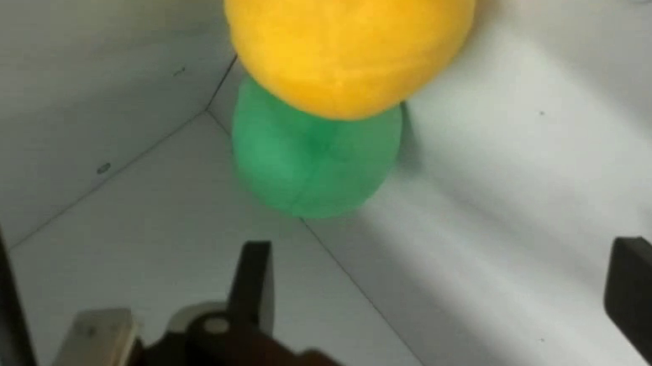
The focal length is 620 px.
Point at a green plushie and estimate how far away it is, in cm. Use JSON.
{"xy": [316, 161], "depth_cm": 20.0}
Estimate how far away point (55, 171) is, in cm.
24.7
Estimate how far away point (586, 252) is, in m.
0.21
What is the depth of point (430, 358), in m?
0.36
